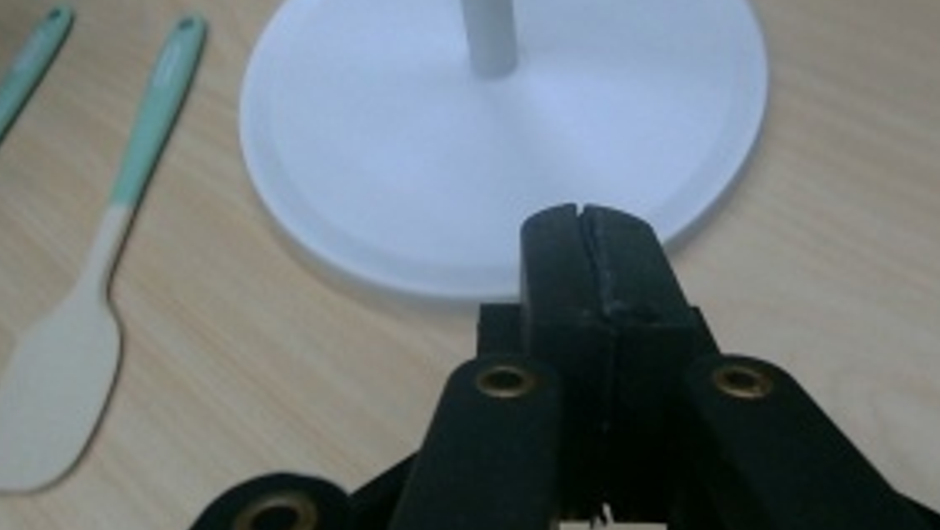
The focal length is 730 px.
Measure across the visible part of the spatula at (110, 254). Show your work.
True size ≈ 19.9 cm
Opposite edges: (11, 491), (205, 30)
Apparent size = √((205 − 11)² + (491 − 30)²) = 500 px
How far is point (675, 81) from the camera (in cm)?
27.5
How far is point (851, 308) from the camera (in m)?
0.232
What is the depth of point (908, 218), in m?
0.247
